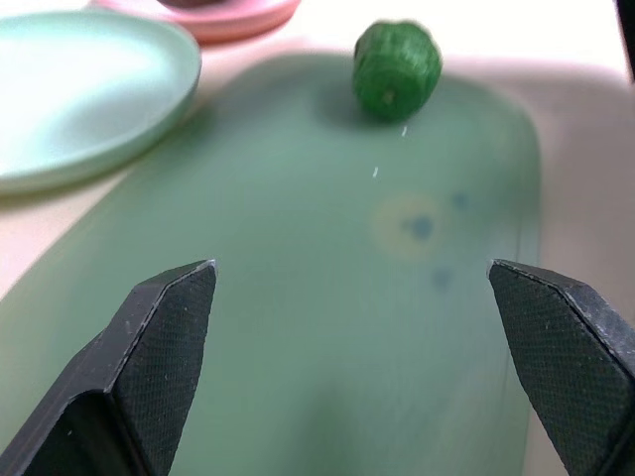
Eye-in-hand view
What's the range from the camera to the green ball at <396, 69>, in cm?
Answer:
21.8 cm.
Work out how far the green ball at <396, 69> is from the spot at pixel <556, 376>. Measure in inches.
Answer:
7.5 in.
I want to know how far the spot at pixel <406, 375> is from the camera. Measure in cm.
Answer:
14.6 cm.
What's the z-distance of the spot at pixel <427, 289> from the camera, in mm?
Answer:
172 mm.
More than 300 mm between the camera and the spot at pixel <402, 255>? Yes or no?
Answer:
No.
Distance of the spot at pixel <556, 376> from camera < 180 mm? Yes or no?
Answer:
Yes.
